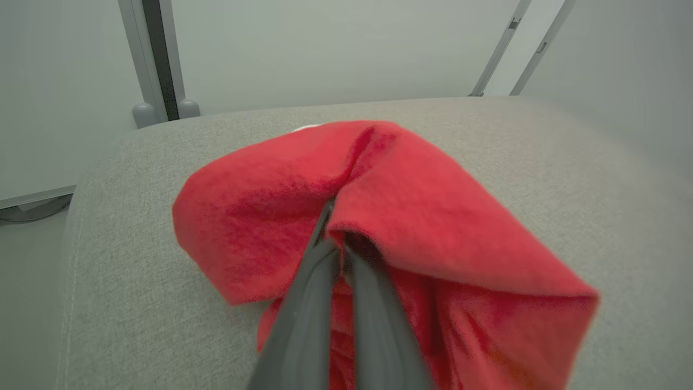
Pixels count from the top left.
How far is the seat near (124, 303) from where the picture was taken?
15.4 cm
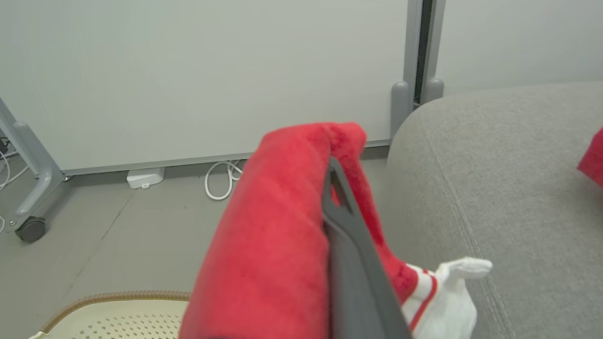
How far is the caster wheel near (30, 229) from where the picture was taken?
80.5 cm
